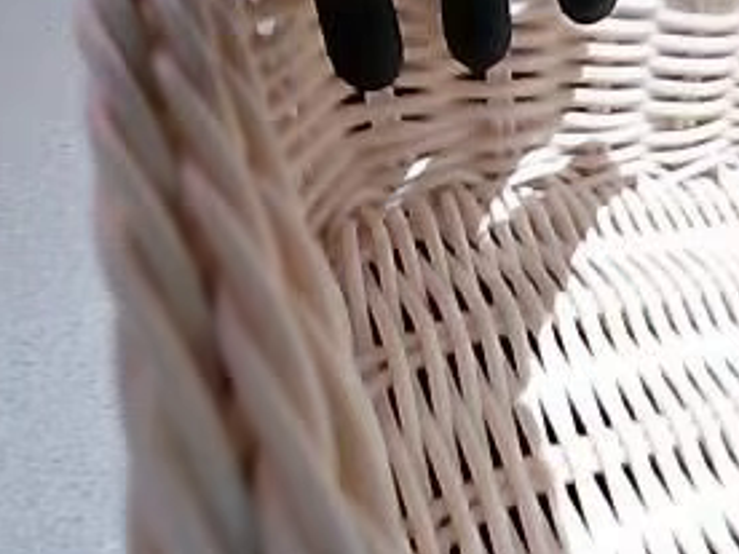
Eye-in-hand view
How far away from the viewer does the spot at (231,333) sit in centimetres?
About 8.6 centimetres
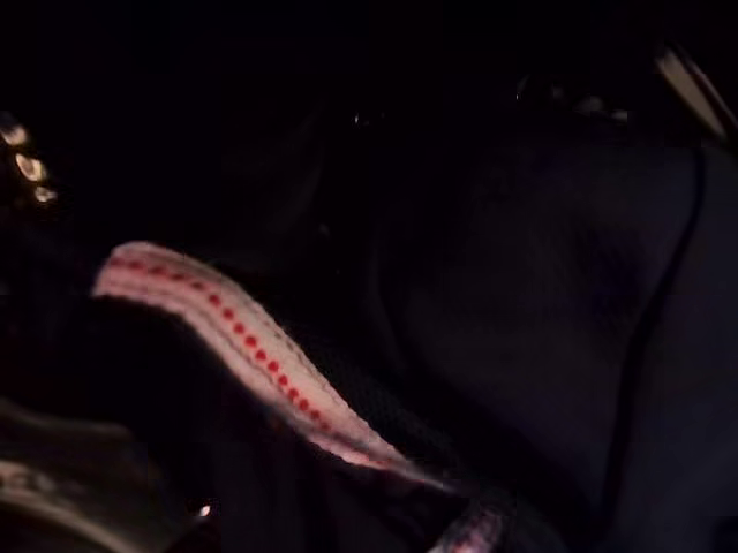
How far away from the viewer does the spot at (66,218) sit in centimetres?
About 7.5 centimetres
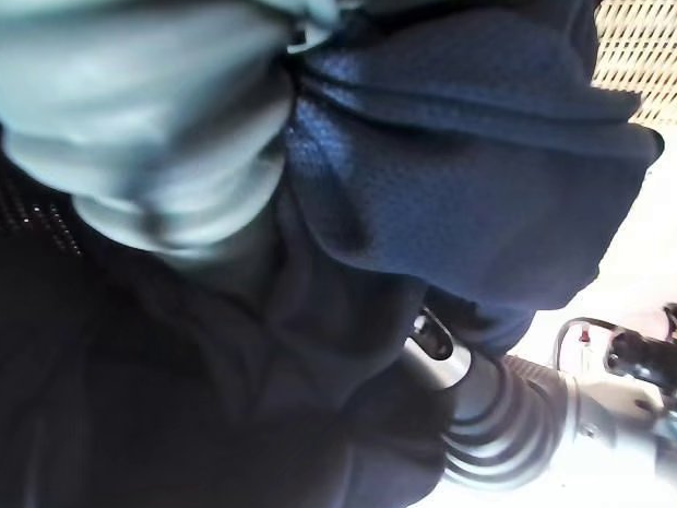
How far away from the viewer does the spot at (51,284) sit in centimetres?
About 10.3 centimetres
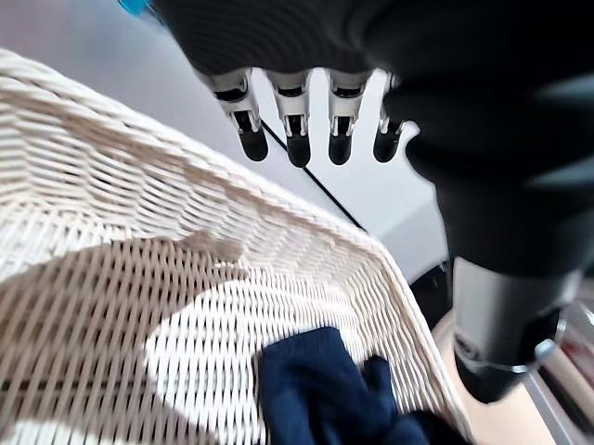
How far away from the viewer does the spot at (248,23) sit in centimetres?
About 6.6 centimetres
